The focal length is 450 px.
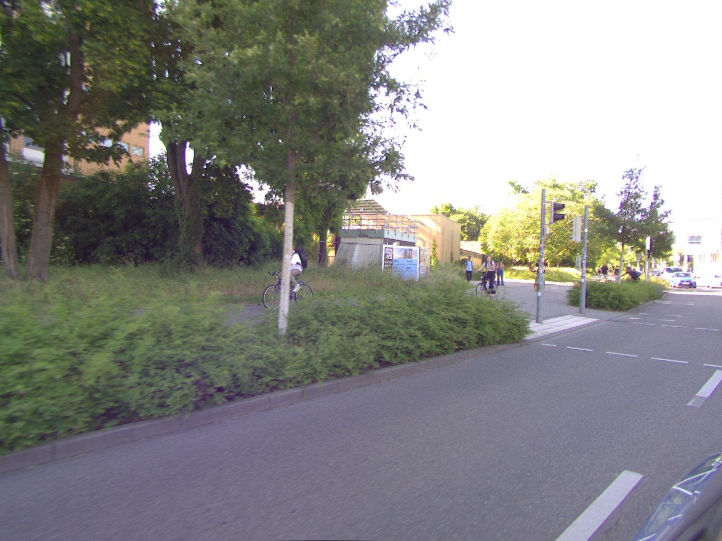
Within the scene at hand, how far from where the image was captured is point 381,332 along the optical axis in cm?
664

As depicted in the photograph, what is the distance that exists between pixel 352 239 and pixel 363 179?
690 inches

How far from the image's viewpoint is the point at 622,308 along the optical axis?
17.0m

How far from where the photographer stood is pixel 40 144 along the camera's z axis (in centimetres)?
967

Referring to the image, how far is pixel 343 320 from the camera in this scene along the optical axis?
6.33 metres

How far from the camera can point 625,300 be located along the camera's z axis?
16.9m

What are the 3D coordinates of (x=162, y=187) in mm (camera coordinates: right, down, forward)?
(-9390, -3775, 20534)

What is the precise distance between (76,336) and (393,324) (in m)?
4.15

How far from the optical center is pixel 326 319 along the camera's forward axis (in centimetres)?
650

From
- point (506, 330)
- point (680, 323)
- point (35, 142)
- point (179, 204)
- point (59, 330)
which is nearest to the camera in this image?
point (59, 330)

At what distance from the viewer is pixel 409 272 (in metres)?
20.0

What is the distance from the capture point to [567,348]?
344 inches

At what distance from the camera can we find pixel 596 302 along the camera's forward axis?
17.3 m

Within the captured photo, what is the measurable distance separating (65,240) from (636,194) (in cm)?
2425

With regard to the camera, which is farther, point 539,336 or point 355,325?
point 539,336

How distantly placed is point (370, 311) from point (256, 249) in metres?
18.5

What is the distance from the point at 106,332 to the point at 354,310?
3622 mm

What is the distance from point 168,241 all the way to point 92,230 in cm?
383

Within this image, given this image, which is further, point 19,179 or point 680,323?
point 19,179

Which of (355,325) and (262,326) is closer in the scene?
(262,326)

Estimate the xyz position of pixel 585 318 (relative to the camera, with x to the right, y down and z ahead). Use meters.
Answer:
(6.46, 1.34, 13.48)

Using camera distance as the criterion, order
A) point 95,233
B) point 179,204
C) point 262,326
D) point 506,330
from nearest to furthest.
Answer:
point 262,326 < point 506,330 < point 179,204 < point 95,233

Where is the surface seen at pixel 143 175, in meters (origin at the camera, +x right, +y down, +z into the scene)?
(-10.53, -4.41, 20.91)
